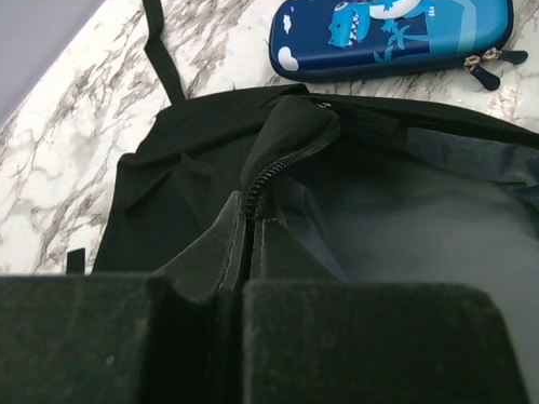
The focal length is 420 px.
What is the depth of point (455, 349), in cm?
3.0
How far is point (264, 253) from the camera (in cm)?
9.1
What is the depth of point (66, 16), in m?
0.594
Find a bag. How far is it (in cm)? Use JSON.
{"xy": [442, 17], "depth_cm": 36.8}
